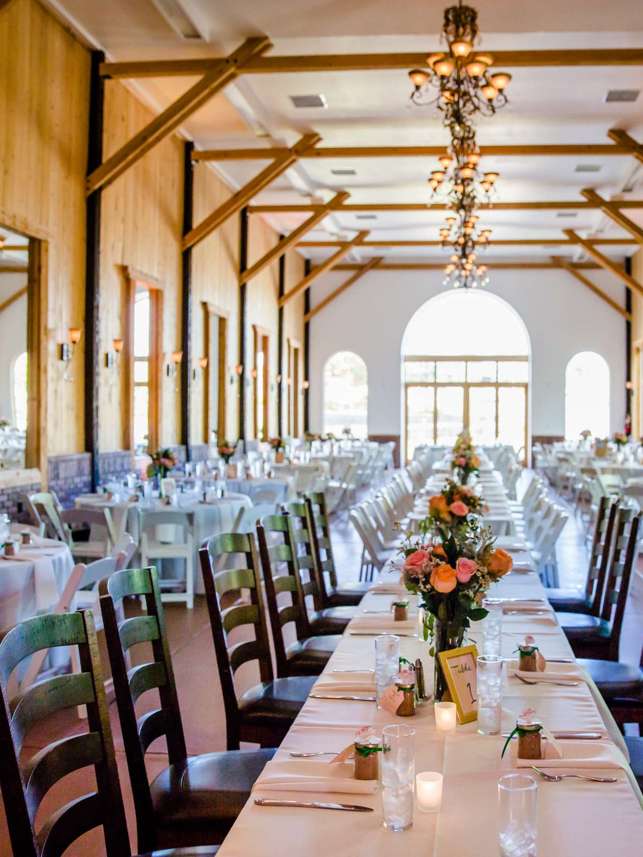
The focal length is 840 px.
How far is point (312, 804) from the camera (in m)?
1.692
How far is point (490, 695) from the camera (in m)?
2.076
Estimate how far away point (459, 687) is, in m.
2.119
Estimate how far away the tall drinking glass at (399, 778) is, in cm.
161.4
